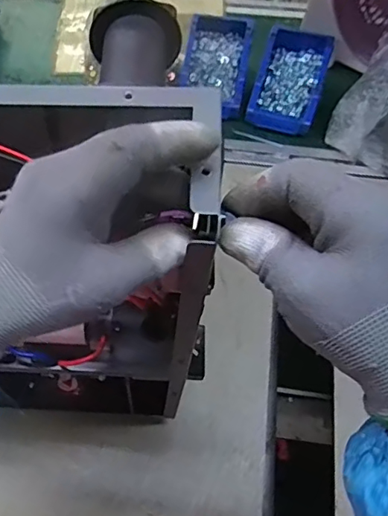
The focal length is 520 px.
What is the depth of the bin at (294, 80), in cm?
84.6
